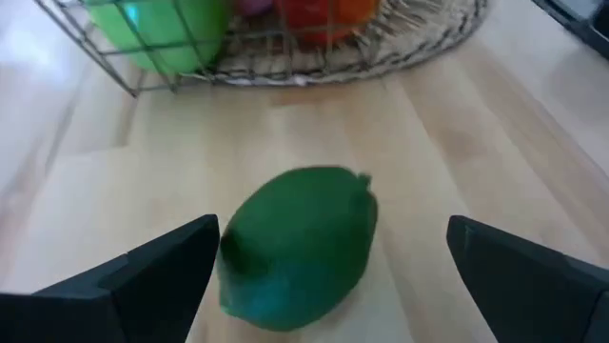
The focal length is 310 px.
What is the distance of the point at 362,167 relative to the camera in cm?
16.8

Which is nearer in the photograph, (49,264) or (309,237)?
(309,237)

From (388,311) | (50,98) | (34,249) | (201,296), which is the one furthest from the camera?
(50,98)

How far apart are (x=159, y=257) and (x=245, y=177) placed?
0.10 meters

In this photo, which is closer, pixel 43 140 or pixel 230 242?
pixel 230 242

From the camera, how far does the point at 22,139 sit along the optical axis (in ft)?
0.63

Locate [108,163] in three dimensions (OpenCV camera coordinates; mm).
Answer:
(-116, -6, 178)

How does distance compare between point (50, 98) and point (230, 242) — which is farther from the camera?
point (50, 98)

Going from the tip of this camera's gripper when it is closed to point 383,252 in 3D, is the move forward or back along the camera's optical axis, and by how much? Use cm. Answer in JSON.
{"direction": "forward", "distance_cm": 3.1}

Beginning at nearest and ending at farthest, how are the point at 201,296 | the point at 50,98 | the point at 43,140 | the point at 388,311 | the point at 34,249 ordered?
the point at 201,296 → the point at 388,311 → the point at 34,249 → the point at 43,140 → the point at 50,98

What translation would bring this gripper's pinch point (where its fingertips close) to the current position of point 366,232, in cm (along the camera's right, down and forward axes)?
(1.2, 0.2, 0.3)

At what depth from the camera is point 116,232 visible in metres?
0.15

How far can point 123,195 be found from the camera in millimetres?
165

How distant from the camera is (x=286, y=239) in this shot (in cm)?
9.7

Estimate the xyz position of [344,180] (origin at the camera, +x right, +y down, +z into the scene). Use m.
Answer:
(0.014, 0.002, 0.116)

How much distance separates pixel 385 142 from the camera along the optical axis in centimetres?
17.6

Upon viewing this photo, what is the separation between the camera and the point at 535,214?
0.481 ft

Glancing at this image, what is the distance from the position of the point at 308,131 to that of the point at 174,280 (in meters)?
0.12

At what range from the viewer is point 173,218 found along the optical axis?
0.16 metres

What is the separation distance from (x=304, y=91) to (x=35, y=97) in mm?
190

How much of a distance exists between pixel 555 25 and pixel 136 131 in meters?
0.31

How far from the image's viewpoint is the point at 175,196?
163 millimetres

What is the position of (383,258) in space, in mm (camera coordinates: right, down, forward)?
(34, 38, 139)

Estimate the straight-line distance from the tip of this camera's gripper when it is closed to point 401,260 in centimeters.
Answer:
4.7

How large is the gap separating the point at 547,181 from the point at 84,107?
28.4 cm

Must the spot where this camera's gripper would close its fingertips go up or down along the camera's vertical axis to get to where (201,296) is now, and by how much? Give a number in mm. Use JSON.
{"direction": "down", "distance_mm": 18}

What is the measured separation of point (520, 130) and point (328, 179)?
0.13 meters
